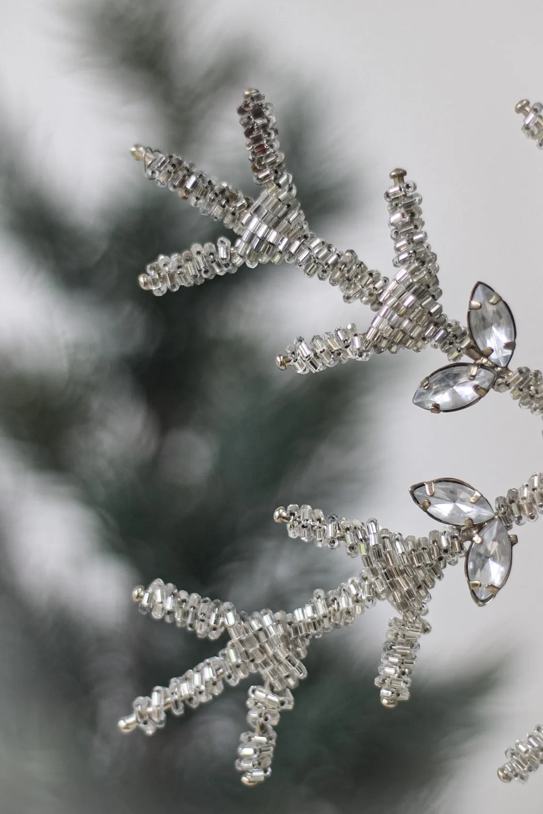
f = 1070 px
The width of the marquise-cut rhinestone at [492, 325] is 0.7 centimeters.
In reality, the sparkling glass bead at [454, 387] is 0.7 centimeters wide.
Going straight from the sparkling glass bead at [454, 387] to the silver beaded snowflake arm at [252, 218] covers 4.5 centimeters.
